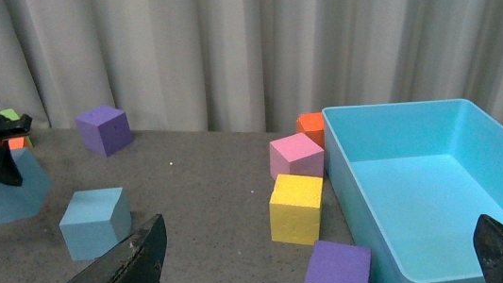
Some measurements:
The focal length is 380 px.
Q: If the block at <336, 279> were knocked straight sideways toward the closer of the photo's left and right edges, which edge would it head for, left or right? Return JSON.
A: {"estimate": "right"}
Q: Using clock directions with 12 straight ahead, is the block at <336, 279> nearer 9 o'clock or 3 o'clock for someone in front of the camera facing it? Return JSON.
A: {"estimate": "9 o'clock"}
